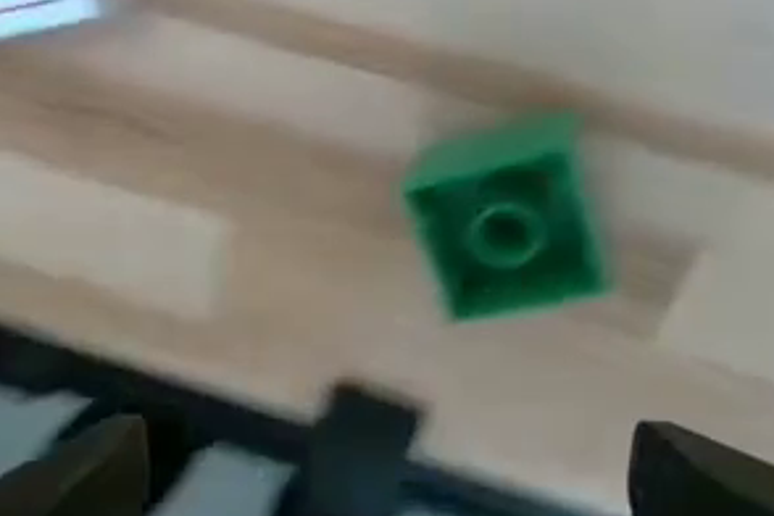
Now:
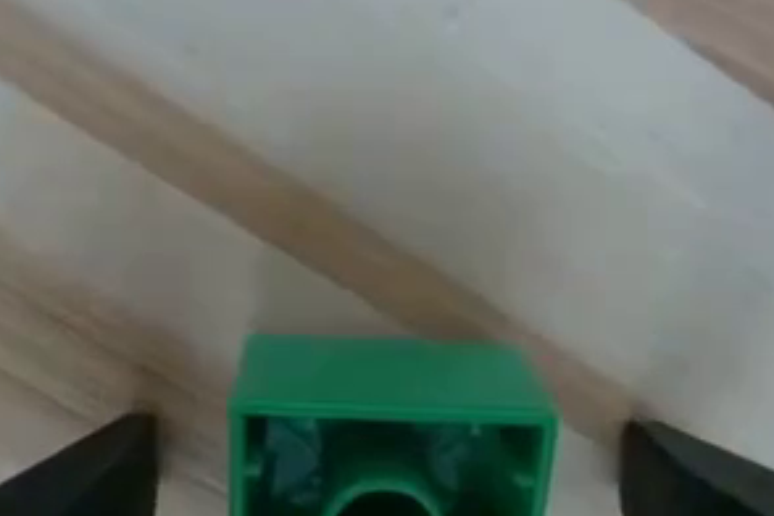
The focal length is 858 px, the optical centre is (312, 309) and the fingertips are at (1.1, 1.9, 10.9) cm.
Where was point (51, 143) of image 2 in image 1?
[307, 70]
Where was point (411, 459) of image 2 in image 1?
[518, 189]
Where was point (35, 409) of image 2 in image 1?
[332, 214]
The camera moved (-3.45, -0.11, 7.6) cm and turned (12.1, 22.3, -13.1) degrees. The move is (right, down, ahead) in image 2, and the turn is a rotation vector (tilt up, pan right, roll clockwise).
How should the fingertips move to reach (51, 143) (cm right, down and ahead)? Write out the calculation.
Same point in image 1: (307, 70)
Lens distortion: small
Corrected for the turn = (307, 70) rotated by (-12.1, -22.3, 13.1) degrees = (1, 214)
Parallax in y = 214 - 143 = 71 px
Pixels from centre = 214 - 309 = -95 px
Depth = (focal length * move down - pixels from centre * move ahead) / parallax = (858 * (-0.11) - (-95) * 7.6) / 71 = (-94.38 - (-722)) / 71 = 627.62 / 71 = 8.8 cm
Right of the camera = (x - centre x) * depth / focal length = (51 - 312) * 8.8 / 858 = -2.7 cm
Down from the camera = (y - centre y) * depth / focal length = (143 - 309) * 8.8 / 858 = -1.7 cm
Offset = (right, down, depth) - fingertips = (-2.7, -1.7, 8.8) - (1.1, 1.9, 10.9) = (-3.8, -3.6, -2.1) cm
If I closed now, would that point be between the fingertips? no
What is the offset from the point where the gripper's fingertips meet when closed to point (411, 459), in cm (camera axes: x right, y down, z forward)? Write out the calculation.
Same point in image 1: (518, 189)
Lens distortion: small
Corrected for the turn = (518, 189) rotated by (-12.1, -22.3, 13.1) degrees = (181, 383)
Parallax in x = 181 - 411 = -230 px
Pixels from centre = 181 - 312 = -131 px
Depth = (focal length * move right - pixels from centre * move ahead) / parallax = (858 * (-3.45) - (-131) * 7.6) / (-230) = (-2960.1 - (-995.6)) / (-230) = -1964.5 / (-230) = 8.5 cm
Right of the camera = (x - centre x) * depth / focal length = (411 - 312) * 8.5 / 858 = 1.0 cm
Down from the camera = (y - centre y) * depth / focal length = (459 - 309) * 8.5 / 858 = 1.5 cm
Offset = (right, down, depth) - fingertips = (1.0, 1.5, 8.5) - (1.1, 1.9, 10.9) = (-0.1, -0.4, -2.4) cm
If I closed now, would that point be between the fingertips? maybe
